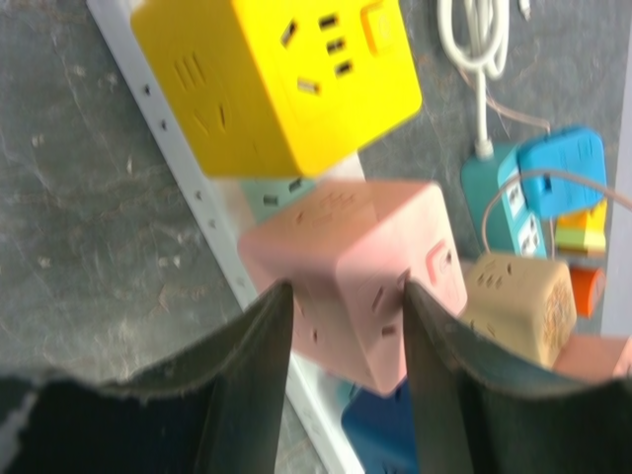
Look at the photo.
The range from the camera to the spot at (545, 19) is 38.6 centimetres.
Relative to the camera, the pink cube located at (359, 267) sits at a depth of 13.3 centimetres.
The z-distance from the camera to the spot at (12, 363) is 15.5 centimetres.
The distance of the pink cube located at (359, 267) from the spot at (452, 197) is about 20.7 centimetres.
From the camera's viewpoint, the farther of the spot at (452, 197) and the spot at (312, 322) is the spot at (452, 197).
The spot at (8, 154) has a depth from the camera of 14.8 centimetres.
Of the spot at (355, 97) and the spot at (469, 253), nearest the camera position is the spot at (355, 97).
